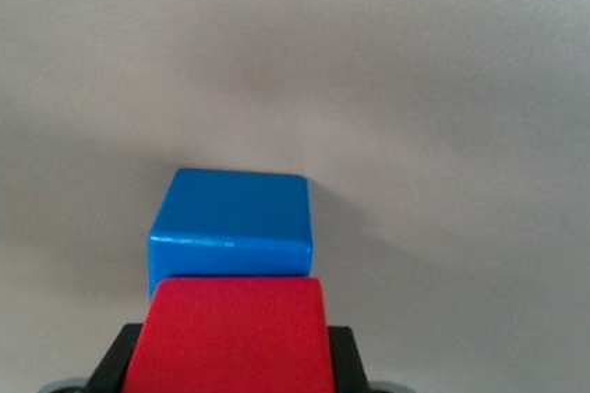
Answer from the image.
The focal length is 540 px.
- Is the blue cube's width bigger than 1.2 inches?
- Yes.
- Pick the nearer of the blue cube and the red block.
- The red block.
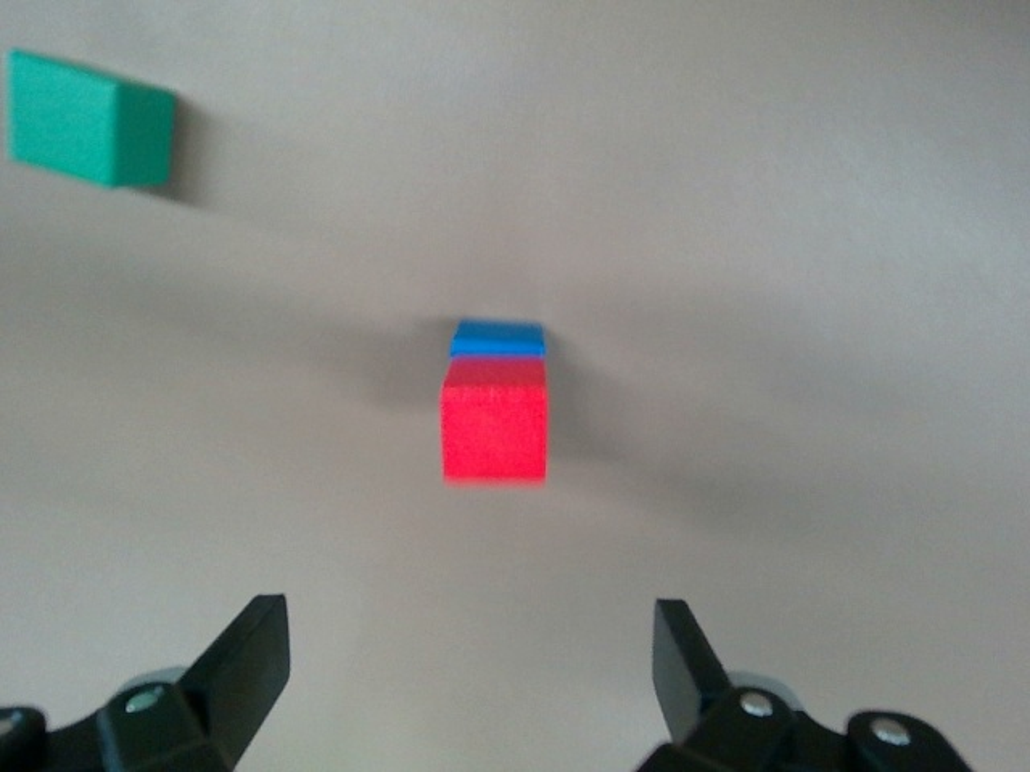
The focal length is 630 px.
- Is the red block's width bigger than 3 inches?
- No.
- Pick the nearer of the blue cube and the red block.
- The red block.
